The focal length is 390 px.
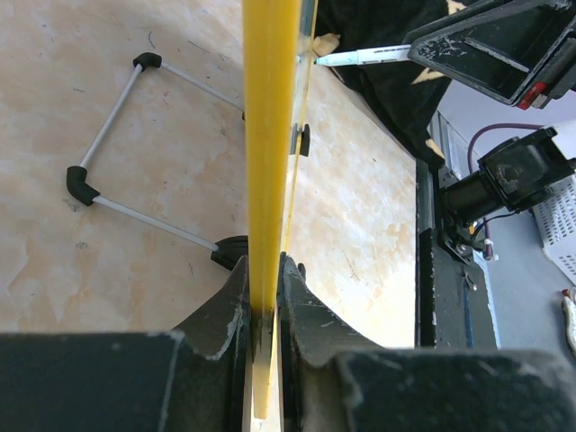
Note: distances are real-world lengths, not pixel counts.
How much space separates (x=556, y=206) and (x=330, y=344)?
3.255 feet

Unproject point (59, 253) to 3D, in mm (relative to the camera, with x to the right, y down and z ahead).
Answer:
(-123, 20, 201)

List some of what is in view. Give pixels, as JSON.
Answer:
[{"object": "wire stand", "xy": [82, 184]}]

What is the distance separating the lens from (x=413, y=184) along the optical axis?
567 mm

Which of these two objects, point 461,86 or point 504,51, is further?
point 461,86

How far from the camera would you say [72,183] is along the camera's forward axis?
0.22m

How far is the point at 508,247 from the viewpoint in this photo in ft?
2.31

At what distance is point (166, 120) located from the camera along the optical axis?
30.0 centimetres

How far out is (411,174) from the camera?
0.58 m

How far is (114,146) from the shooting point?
257mm

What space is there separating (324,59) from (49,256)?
0.22m

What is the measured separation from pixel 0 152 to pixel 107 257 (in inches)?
3.23

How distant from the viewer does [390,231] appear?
45.2cm

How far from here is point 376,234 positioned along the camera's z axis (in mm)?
429

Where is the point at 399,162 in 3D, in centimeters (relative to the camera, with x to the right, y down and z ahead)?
(16.0, -7.8, 57.3)

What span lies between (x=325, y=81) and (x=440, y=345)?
0.36 meters

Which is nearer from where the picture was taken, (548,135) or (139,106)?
(139,106)

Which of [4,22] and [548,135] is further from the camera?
[548,135]
